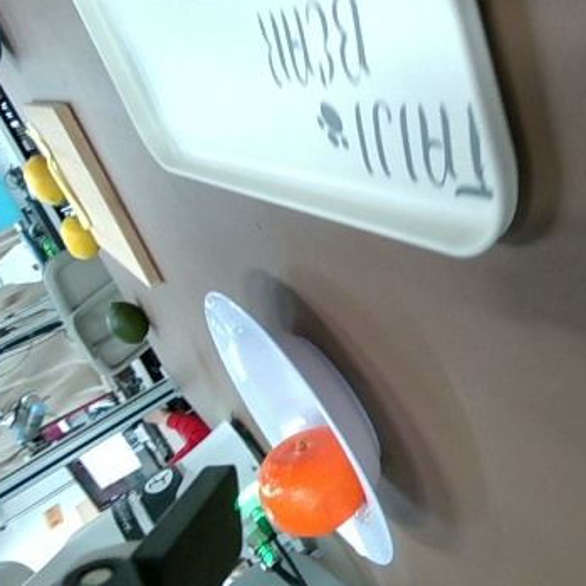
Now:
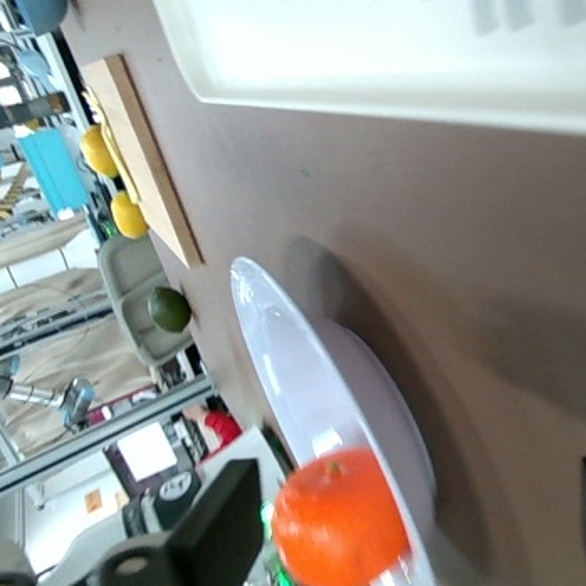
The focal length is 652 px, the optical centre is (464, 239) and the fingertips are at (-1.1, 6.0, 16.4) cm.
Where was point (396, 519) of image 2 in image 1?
[353, 476]
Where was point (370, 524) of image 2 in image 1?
[333, 482]
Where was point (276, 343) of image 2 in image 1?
[245, 354]
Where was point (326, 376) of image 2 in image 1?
[289, 376]
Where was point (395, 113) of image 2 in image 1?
[316, 212]
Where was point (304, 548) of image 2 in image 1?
[285, 504]
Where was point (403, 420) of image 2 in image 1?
[352, 404]
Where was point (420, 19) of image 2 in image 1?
[332, 156]
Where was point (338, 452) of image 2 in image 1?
[303, 431]
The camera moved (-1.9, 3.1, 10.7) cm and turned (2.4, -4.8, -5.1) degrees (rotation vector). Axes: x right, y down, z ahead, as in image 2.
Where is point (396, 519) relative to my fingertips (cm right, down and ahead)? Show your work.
In image 1: (353, 476)
Lens distortion: small
Without the rotation = (353, 476) rotated by (-2.4, 4.8, 5.1) degrees = (385, 496)
Disparity in y = 496 - 519 = -23 px
Pixels from centre = 496 - 239 = 257 px
Depth = (focal length * move down - pixels from centre * move ahead) / disparity = (652 * 3.1 - 257 * 10.7) / (-23) = (2021.2 - 2749.9) / (-23) = -728.7 / (-23) = 31.7 cm
Right of the camera = (x - centre x) * depth / focal length = (396 - 464) * 31.7 / 652 = -3.3 cm
Down from the camera = (y - centre y) * depth / focal length = (519 - 239) * 31.7 / 652 = 13.6 cm
From the fingertips = (right, down, depth) - fingertips = (-3.3, 13.6, 31.7) - (-1.1, 6.0, 16.4) = (-2.2, 7.6, 15.3) cm
Between the fingers? no
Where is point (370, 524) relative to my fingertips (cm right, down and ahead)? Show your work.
In image 1: (333, 482)
Lens distortion: small
Without the rotation = (333, 482) rotated by (-2.4, 4.8, 5.1) degrees = (365, 499)
Disparity in y = 499 - 524 = -25 px
Pixels from centre = 499 - 239 = 260 px
Depth = (focal length * move down - pixels from centre * move ahead) / disparity = (652 * 3.1 - 260 * 10.7) / (-25) = (2021.2 - 2782) / (-25) = -760.8 / (-25) = 30.4 cm
Right of the camera = (x - centre x) * depth / focal length = (370 - 464) * 30.4 / 652 = -4.4 cm
Down from the camera = (y - centre y) * depth / focal length = (524 - 239) * 30.4 / 652 = 13.3 cm
From the fingertips = (right, down, depth) - fingertips = (-4.4, 13.3, 30.4) - (-1.1, 6.0, 16.4) = (-3.3, 7.3, 14.0) cm
Between the fingers? no
